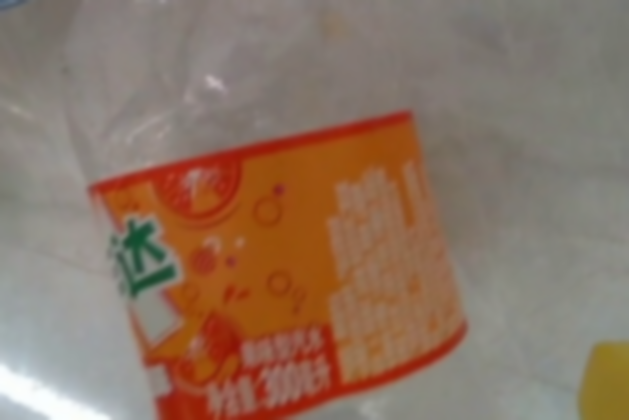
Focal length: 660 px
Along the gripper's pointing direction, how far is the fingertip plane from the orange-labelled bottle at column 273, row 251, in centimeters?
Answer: 1.3 cm
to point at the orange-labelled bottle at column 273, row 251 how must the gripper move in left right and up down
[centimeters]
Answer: right: 0.1 cm, then up: 1.3 cm
